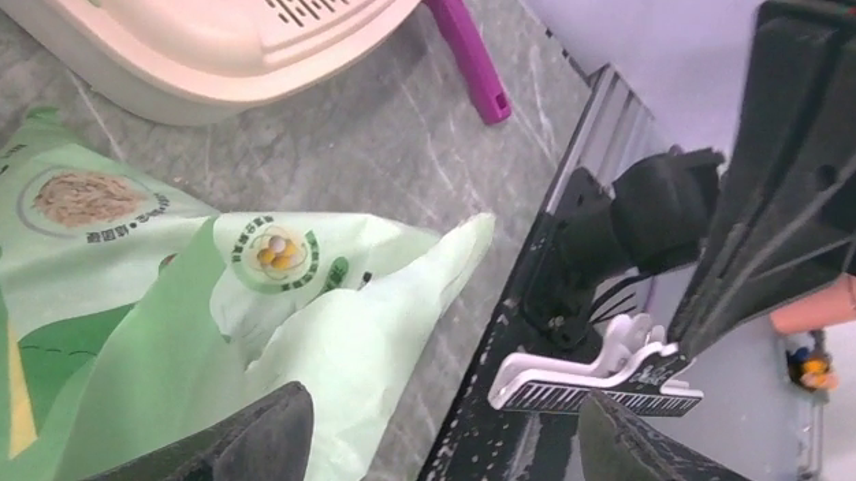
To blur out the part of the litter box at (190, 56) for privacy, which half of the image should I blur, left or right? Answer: left
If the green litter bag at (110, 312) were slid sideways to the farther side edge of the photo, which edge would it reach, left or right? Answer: right
